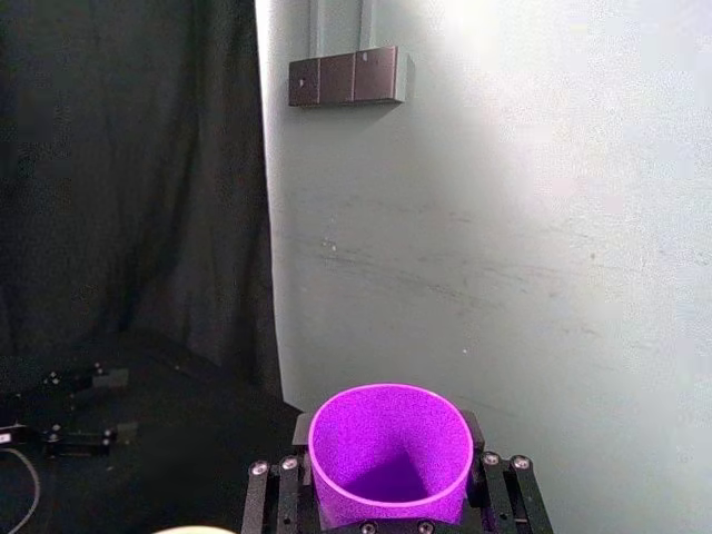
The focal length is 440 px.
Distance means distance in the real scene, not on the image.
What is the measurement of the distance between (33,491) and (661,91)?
87.9 centimetres

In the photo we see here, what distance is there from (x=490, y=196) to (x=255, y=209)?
1.644 feet

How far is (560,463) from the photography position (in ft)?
2.350

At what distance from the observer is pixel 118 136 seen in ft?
2.699

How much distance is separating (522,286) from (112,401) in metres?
0.653

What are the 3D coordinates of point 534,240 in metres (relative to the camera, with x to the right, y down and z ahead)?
(0.281, -0.042, 0.685)

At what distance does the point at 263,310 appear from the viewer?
967 millimetres

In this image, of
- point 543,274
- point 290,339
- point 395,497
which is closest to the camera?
point 395,497

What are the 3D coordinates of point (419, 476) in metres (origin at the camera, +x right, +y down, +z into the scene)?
(0.024, 0.077, 0.161)

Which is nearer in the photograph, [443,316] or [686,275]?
[686,275]

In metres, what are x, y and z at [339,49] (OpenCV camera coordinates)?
(-0.031, -0.433, 0.864)

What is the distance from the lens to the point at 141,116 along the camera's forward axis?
0.843 metres

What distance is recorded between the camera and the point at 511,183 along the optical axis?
693mm

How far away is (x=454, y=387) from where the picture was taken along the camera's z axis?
0.816 m

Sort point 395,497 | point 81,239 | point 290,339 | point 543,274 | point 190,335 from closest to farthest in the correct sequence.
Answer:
point 395,497 → point 543,274 → point 81,239 → point 190,335 → point 290,339

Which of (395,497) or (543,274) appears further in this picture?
(543,274)

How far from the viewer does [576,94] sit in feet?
2.028

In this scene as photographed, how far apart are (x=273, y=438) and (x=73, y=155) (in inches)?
24.41

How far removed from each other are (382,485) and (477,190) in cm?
63.4

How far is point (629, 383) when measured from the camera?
634 mm

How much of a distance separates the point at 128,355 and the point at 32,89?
47.9cm

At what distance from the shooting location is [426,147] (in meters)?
0.775
